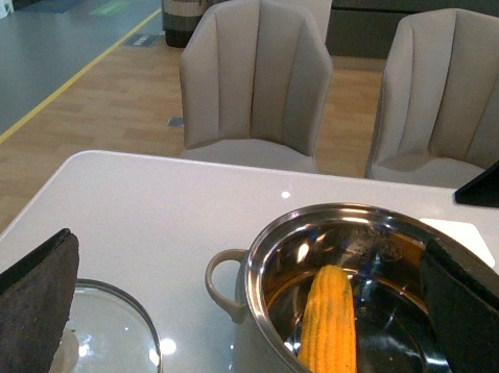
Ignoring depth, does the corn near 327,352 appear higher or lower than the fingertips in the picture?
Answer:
In the picture, the corn near 327,352 appears lower than the fingertips.
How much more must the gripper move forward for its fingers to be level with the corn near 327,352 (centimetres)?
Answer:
Roughly 16.1cm.
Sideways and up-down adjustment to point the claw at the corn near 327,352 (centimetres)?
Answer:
Go 9.9cm right and 27.1cm down.
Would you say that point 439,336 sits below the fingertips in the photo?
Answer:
Yes.
